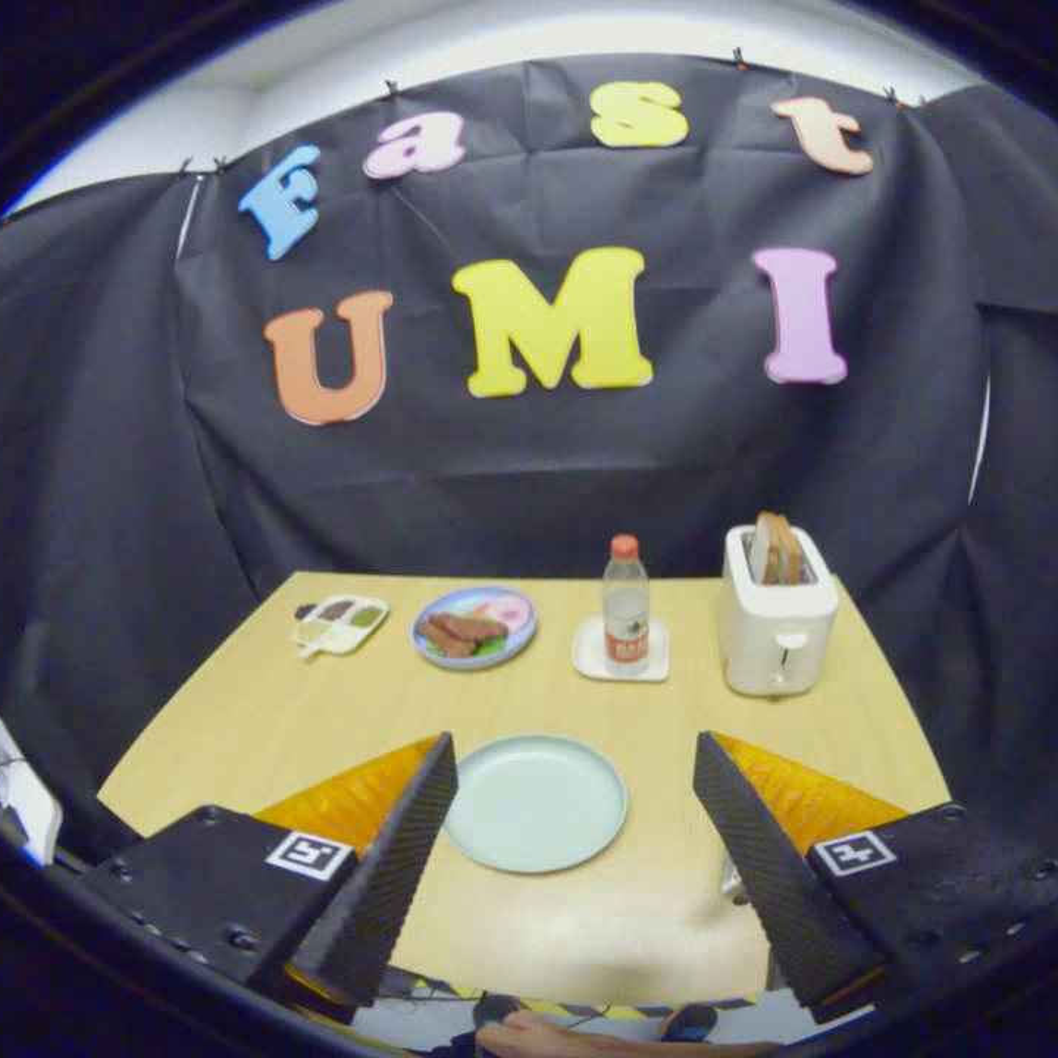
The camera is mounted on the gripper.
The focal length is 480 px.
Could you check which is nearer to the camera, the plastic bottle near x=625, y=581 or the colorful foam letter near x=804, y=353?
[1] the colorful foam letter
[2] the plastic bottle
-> 2
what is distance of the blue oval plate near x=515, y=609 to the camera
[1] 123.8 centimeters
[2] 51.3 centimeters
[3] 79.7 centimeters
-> 3
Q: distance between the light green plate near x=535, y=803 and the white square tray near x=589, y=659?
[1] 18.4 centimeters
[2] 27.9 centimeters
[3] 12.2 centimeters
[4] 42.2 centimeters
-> 2
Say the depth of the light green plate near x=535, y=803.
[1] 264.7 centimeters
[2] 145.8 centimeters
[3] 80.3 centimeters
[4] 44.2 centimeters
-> 4
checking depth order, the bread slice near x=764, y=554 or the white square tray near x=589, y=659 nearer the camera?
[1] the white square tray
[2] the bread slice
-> 2
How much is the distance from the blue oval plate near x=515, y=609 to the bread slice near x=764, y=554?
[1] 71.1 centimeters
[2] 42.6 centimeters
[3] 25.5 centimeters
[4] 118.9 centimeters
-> 2
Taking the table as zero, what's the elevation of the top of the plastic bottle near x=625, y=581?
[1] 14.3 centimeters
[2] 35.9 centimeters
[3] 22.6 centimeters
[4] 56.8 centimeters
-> 3
